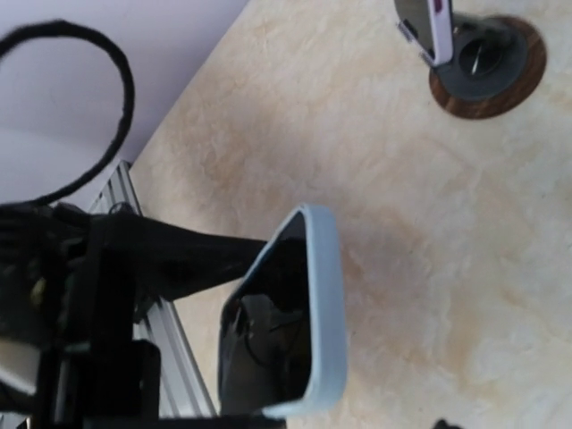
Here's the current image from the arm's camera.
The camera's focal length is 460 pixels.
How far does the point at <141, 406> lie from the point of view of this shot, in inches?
Around 8.2 inches
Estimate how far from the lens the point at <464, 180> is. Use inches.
Around 12.0 inches
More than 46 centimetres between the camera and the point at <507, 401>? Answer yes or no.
No
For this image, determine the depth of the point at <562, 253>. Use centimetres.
Around 24.3 centimetres
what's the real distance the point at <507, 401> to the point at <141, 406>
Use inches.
Around 7.9 inches
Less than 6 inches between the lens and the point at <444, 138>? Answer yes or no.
No
